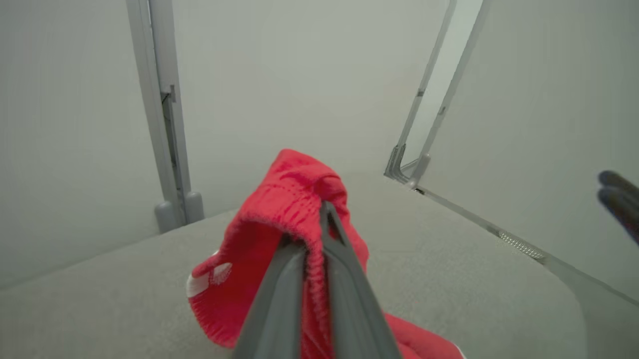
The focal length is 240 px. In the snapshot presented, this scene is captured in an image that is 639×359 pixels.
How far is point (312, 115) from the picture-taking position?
0.755 metres

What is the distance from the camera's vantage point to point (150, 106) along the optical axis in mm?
459

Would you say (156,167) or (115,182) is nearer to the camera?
(115,182)

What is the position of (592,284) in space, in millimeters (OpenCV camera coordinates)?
(886, 305, 744)

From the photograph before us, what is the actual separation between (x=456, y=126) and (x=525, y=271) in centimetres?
75.2

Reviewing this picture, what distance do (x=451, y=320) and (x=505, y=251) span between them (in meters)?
0.233

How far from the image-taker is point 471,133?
95.8 centimetres

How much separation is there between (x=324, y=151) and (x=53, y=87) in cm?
68.2

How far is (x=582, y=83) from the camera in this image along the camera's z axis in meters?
0.684

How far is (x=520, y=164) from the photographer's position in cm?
85.9

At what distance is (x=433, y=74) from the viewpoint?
1023 millimetres

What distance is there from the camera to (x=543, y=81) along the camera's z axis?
75.4 cm

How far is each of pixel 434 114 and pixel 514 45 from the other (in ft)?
1.143

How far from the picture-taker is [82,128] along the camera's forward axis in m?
0.402

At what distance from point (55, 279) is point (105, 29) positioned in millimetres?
372

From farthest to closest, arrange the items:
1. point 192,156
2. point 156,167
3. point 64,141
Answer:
point 192,156 → point 156,167 → point 64,141

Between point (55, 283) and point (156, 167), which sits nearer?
point (55, 283)

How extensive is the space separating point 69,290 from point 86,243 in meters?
0.332

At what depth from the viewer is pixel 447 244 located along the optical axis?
423 millimetres

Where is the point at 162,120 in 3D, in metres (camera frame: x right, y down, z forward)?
(-0.321, -0.144, 0.489)

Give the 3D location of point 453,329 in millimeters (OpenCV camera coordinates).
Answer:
(158, 165, 284)

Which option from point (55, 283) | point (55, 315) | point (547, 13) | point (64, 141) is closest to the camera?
point (55, 315)

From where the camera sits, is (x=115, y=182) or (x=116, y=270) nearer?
(x=116, y=270)
